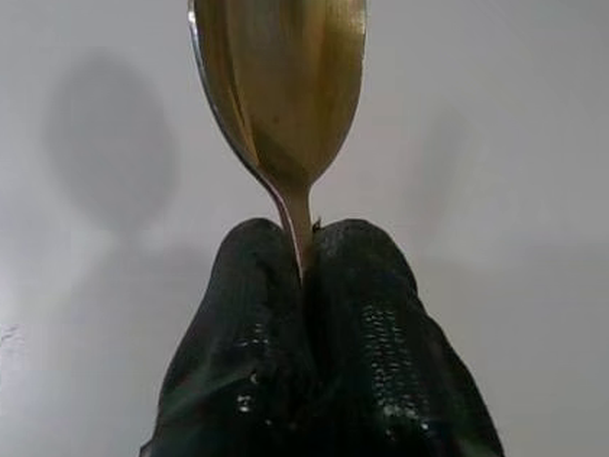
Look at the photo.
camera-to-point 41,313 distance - 5.6 inches
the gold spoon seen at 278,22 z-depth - 4.1 inches
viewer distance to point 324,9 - 4.4 inches
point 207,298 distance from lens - 3.1 inches
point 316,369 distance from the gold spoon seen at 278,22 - 2.5 inches
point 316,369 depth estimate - 2.7 inches
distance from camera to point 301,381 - 2.5 inches
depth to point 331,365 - 2.7 inches
